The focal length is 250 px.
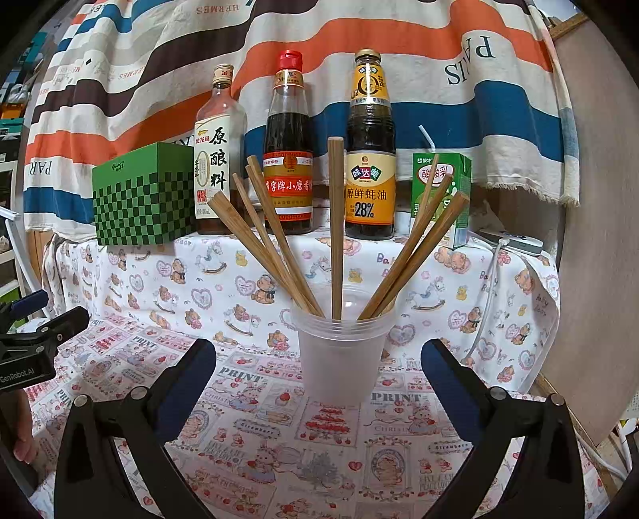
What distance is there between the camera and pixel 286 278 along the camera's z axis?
0.202 meters

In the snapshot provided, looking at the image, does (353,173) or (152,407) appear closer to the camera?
(152,407)

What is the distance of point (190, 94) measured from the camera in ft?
0.972

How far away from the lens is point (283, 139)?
0.859 feet

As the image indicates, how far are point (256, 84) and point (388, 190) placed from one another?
0.772 feet

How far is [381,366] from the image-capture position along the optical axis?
276 millimetres

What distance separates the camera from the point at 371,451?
0.160m

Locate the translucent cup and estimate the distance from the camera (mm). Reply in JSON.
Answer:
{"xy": [340, 351], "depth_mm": 187}

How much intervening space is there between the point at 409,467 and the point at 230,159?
1.244 ft

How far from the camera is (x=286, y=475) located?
136 millimetres

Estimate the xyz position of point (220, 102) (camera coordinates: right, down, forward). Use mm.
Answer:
(-134, -226, 256)

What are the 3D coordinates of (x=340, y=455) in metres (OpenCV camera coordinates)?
(0.017, 0.152, 0.157)

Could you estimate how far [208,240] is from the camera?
0.280 meters

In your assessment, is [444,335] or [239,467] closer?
[239,467]

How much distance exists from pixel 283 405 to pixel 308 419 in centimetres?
3.1

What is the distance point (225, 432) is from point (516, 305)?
36.5cm

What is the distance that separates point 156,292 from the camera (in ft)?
1.029

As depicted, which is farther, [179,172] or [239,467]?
[179,172]
